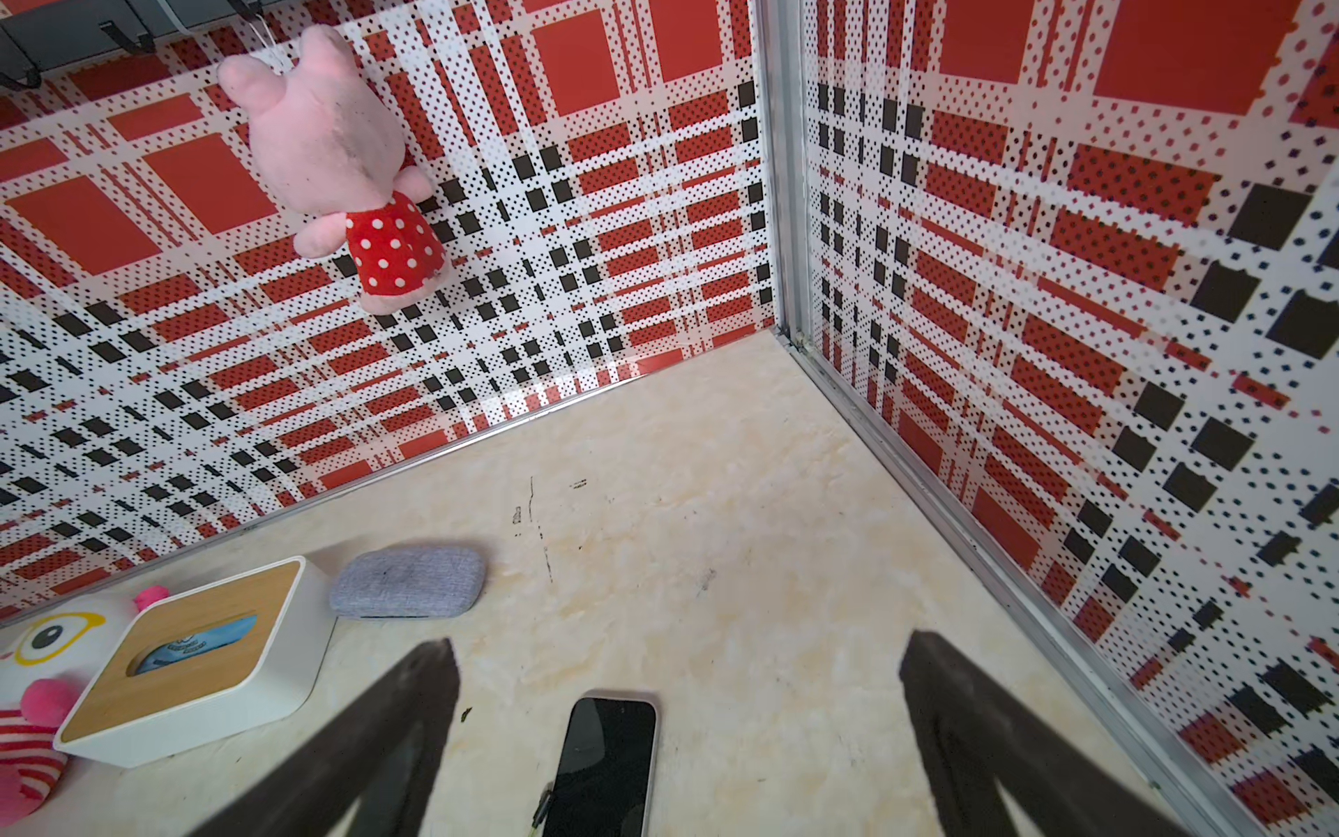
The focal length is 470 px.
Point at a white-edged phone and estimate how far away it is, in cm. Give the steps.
Location: (609, 760)
Endpoints: (558, 763), (651, 777)
Size in the image = sqrt((651 - 558)^2 + (777 - 763)^2) = 94 px
Real size: about 7.0 cm
Depth = focal length * real size / size in the image = 470 * 7.0 / 94 = 35.0 cm
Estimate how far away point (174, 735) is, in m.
0.40
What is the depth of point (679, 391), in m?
0.62
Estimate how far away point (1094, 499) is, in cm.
32.4
